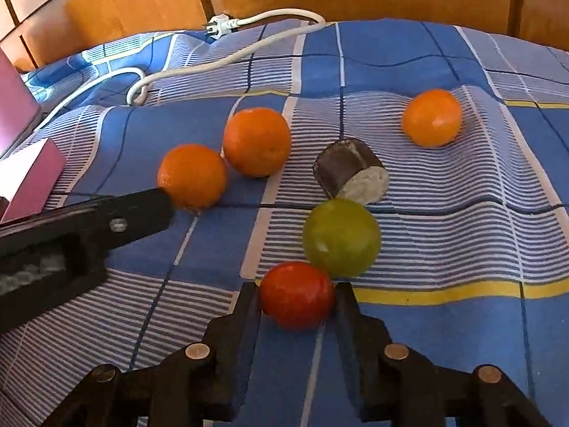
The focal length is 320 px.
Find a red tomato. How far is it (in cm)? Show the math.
Position in the image: (298, 294)
Opposite edges: (260, 296), (334, 296)
Span in the image = 334 − 260 = 74 px
True span ≈ 2.7 cm
Depth = focal length × true span ÷ span in the image = 320 × 2.7 ÷ 74 = 11.7 cm
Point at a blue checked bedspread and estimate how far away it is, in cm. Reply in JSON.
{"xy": [559, 167], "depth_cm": 14.9}
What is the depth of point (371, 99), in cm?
21.2
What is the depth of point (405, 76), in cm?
22.3
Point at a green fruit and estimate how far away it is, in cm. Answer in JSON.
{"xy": [342, 238], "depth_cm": 12.0}
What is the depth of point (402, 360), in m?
0.072
